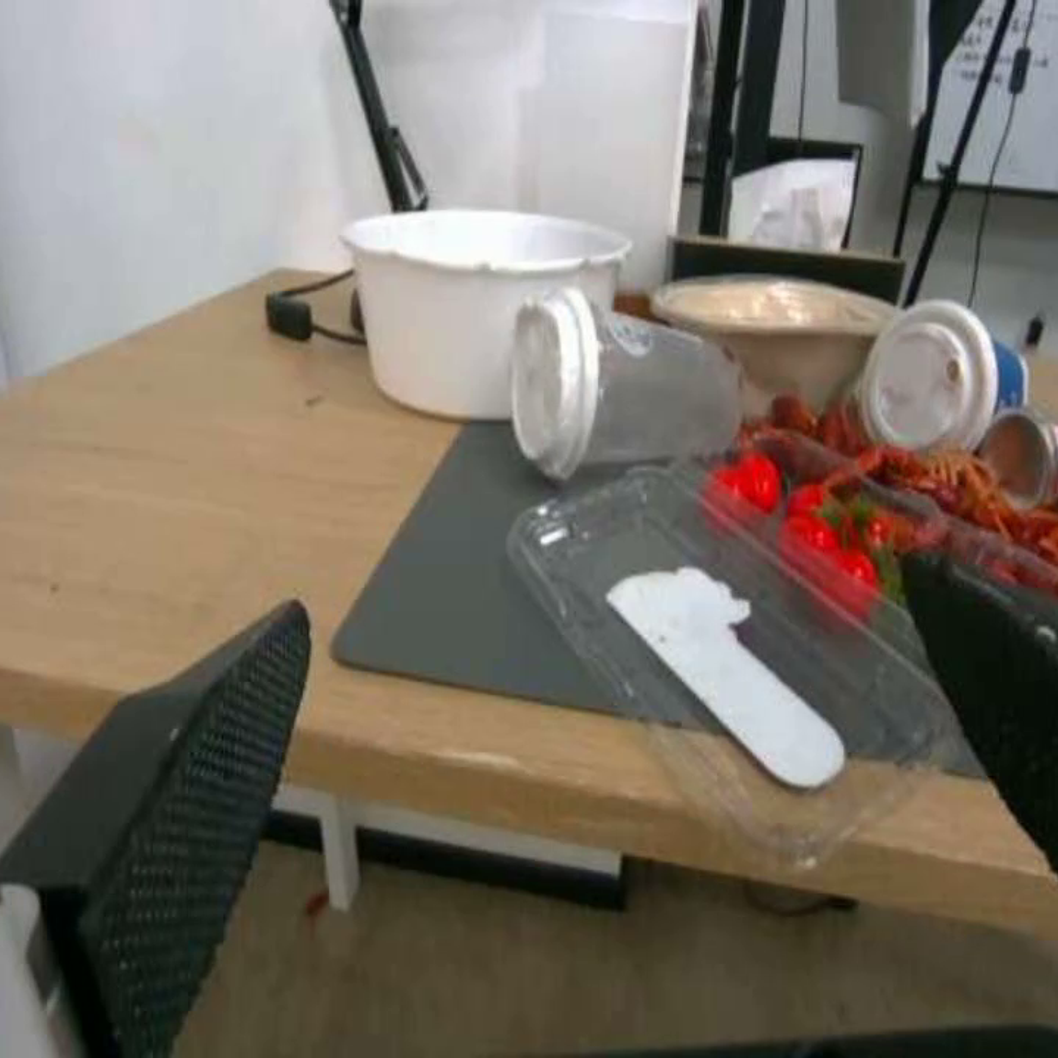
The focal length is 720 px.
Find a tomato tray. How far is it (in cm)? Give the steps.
Position in the image: (745, 648)
Edges: (623, 478), (880, 814)
Size in pixels = √((880 - 623)² + (814 - 478)²) = 423 px
Physical size ≈ 19.0 cm
Distance from the camera = focal length · physical size / size in pixels = 720 · 19.0 / 423 = 32.3 cm
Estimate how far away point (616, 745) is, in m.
0.27
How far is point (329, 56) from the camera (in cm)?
79.2
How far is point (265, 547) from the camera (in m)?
0.36
